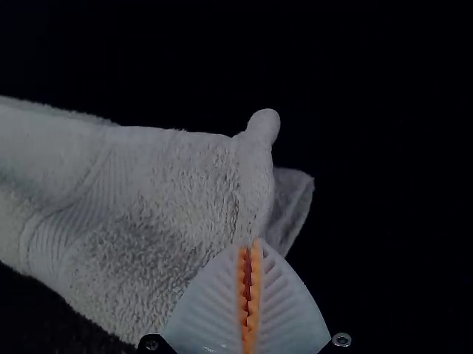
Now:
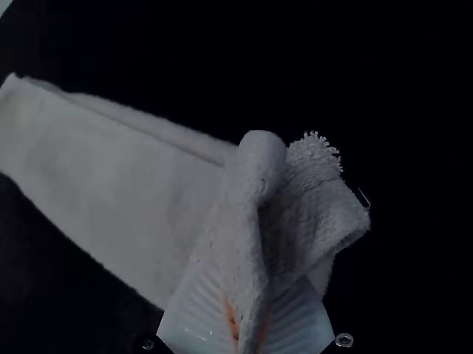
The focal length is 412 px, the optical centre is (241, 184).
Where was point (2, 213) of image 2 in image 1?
out of view
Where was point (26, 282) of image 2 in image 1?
out of view
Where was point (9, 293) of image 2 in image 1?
out of view
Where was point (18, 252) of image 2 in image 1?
out of view
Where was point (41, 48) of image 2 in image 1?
out of view
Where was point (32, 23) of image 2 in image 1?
out of view
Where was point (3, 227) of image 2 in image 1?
out of view
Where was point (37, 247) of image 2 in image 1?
out of view
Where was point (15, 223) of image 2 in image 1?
out of view
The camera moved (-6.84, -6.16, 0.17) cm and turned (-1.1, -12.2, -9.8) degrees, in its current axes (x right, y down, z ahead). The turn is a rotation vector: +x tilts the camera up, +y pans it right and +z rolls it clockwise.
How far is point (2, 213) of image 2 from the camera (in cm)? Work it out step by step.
Same point in image 1: out of view, so can't triangulate
Depth ≈ 31.3 cm
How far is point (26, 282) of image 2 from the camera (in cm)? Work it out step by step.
Same point in image 1: out of view, so can't triangulate
Depth ≈ 27.7 cm
